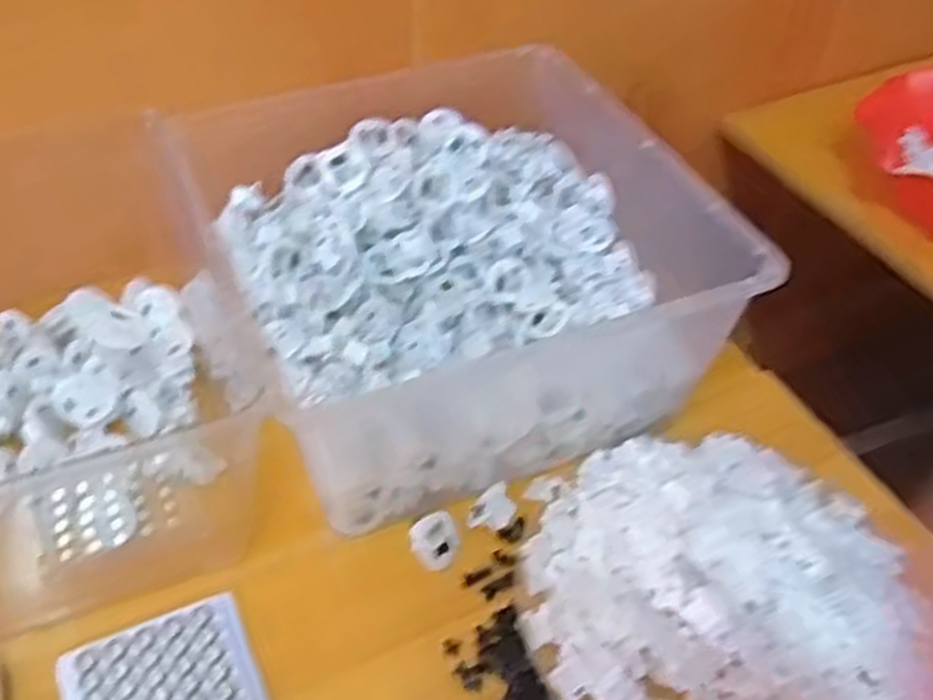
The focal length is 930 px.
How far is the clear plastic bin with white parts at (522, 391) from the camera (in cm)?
64.9
